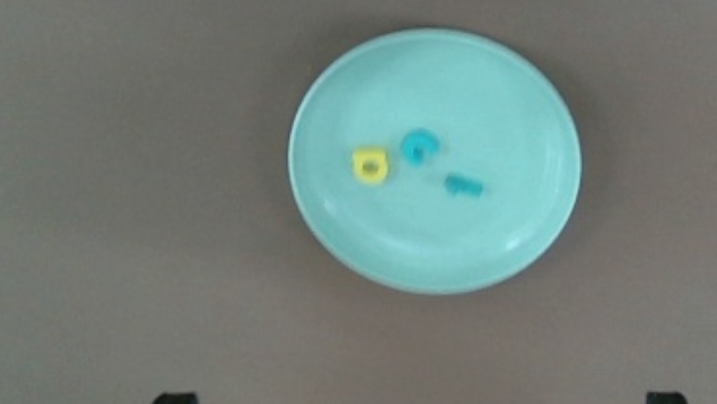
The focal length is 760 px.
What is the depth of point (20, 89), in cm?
52.6
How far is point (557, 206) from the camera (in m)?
0.53
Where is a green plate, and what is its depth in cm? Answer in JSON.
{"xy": [477, 193], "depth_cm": 54.8}
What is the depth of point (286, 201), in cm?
55.9
